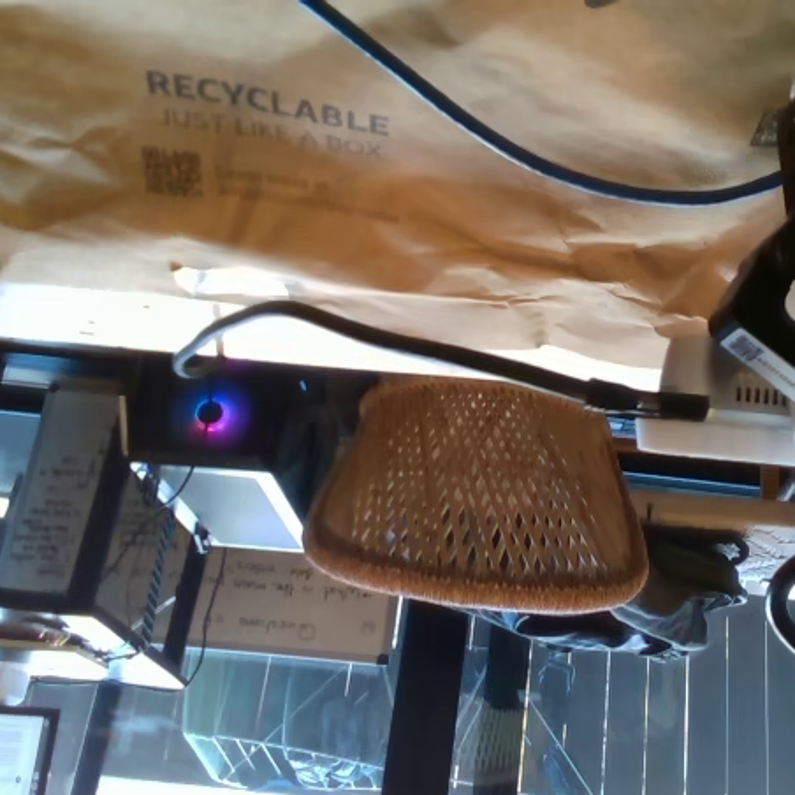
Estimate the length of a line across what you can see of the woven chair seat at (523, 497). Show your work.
Actual span ≈ 46.3 cm
Edges: (326, 482), (630, 506)
Span in pixels = √((630 - 326)² + (506 - 482)²) = 305 px
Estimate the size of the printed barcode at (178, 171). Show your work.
Actual span ≈ 2.3 cm
Edges: (145, 171), (201, 171)
Span in pixels = 201 - 145 = 56 px
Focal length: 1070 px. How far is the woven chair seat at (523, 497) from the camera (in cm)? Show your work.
Depth = focal length · actual span / span in pixels = 1070 · 46.3 / 305 = 162.4 cm
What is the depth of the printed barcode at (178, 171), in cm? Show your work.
Depth = focal length · actual span / span in pixels = 1070 · 2.3 / 56 = 43.9 cm
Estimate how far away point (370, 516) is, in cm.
150.6
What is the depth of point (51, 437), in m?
2.56
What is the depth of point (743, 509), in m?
2.01
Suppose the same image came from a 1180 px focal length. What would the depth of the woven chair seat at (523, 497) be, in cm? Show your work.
Depth = focal length · actual span / span in pixels = 1180 · 46.3 / 305 = 179.1 cm
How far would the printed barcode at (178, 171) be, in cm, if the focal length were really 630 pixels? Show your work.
Depth = focal length · actual span / span in pixels = 630 · 2.3 / 56 = 25.9 cm
